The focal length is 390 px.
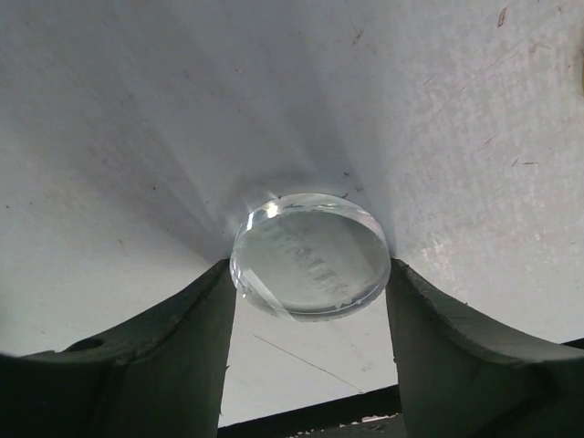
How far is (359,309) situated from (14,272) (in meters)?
0.136

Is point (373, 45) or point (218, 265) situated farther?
point (218, 265)

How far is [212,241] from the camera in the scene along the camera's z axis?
14.4cm

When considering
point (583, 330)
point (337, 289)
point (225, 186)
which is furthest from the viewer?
point (583, 330)

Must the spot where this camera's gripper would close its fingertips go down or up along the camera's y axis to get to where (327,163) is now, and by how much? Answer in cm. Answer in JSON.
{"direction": "up", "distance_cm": 3.6}

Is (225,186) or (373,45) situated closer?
(373,45)

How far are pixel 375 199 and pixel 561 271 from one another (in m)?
0.086

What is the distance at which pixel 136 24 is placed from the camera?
0.099 metres

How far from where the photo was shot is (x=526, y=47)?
98 millimetres

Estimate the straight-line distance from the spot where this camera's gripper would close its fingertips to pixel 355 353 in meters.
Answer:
0.064

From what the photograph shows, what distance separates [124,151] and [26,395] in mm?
89

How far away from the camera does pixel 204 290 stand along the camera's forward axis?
111 mm

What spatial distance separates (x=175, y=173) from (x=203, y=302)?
0.045 m

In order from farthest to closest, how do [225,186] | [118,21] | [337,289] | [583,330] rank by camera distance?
[583,330]
[337,289]
[225,186]
[118,21]

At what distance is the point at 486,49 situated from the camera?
9.9 cm

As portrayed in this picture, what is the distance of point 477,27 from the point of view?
0.096 meters

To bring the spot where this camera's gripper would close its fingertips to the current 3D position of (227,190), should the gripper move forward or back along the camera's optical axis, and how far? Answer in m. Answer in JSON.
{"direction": "back", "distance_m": 0.019}

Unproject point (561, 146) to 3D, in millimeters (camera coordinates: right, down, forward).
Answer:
(83, -22, 115)

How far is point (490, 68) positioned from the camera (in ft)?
0.334

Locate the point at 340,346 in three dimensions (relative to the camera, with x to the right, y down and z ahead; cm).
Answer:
(2.3, 6.0, 18.3)

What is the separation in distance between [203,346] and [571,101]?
4.78 inches

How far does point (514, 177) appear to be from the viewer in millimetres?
123

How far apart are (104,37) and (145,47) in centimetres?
1.0

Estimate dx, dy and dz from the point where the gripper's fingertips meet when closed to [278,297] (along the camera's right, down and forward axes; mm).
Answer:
(-12, 13, 5)

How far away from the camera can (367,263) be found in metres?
0.143

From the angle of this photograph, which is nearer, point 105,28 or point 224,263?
point 105,28

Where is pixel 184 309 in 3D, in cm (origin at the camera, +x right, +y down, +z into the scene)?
(-2.6, 2.2, 9.6)
